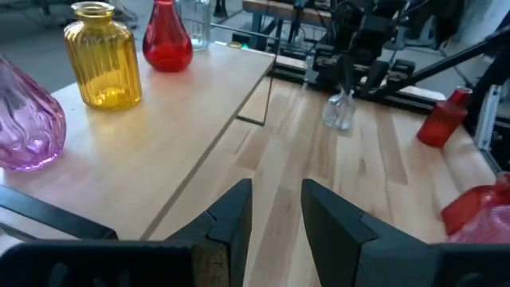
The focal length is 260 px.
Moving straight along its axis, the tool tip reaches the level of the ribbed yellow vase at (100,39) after 15.1 cm.
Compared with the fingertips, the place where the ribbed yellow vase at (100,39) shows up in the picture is higher.
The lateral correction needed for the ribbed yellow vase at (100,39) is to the left.
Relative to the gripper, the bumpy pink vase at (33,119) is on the left.
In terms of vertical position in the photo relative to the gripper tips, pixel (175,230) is further down.
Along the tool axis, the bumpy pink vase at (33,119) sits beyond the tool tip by 8.0 cm.
